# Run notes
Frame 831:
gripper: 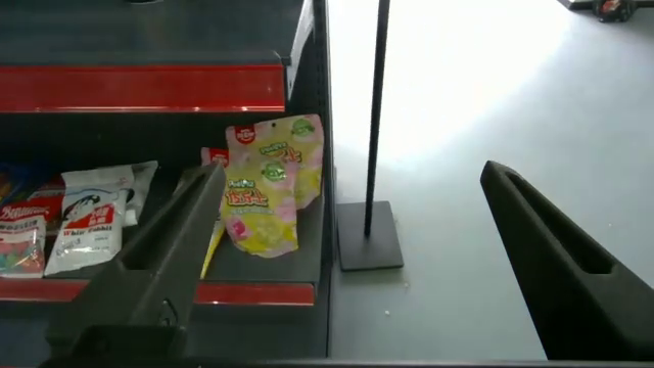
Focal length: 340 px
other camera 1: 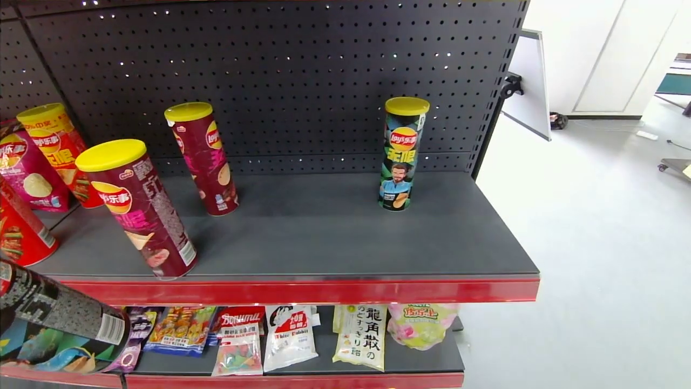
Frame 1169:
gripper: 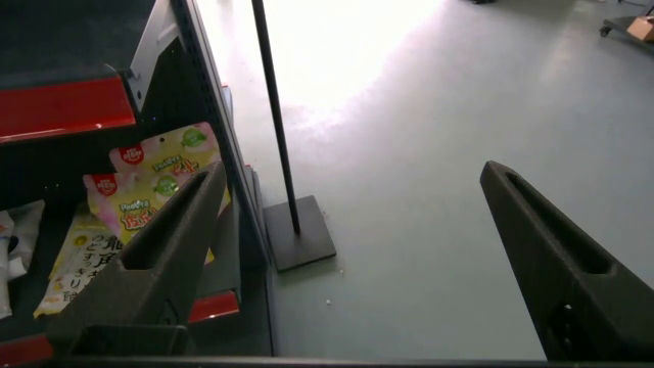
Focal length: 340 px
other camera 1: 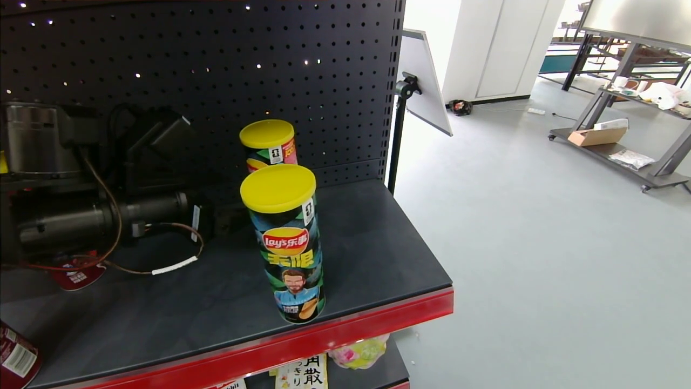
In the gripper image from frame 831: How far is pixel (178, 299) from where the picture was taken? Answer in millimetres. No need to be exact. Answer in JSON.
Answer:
{"estimate_mm": 84}
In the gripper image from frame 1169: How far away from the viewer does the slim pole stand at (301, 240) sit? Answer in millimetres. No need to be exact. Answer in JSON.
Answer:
{"estimate_mm": 1209}
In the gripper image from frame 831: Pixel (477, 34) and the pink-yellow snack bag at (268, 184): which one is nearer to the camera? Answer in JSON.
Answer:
{"estimate": "pink-yellow snack bag at (268, 184)"}
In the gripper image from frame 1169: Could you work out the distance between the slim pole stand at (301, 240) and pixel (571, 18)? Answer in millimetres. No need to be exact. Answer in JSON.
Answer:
{"estimate_mm": 2915}
